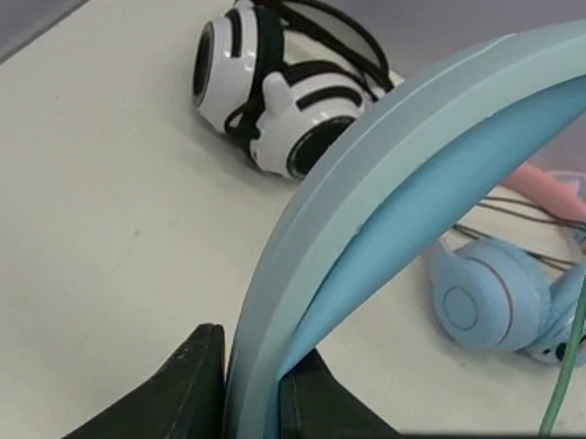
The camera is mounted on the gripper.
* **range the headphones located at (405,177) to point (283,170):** 39.1 centimetres
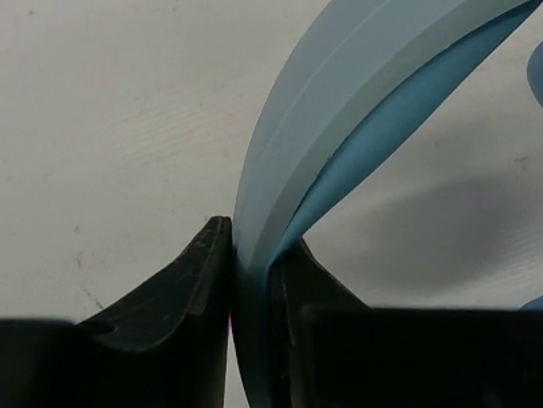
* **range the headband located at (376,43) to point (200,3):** 27.1 centimetres
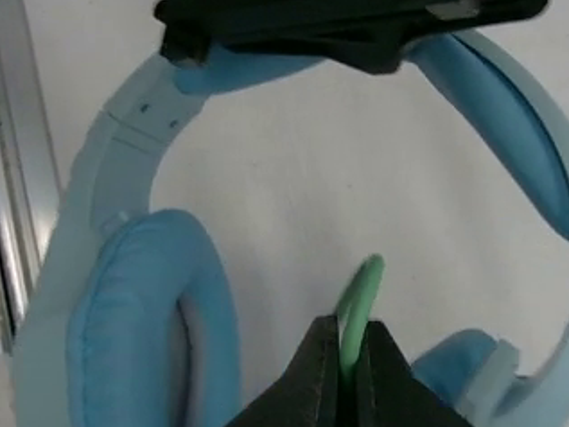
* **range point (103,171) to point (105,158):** 0.4 centimetres
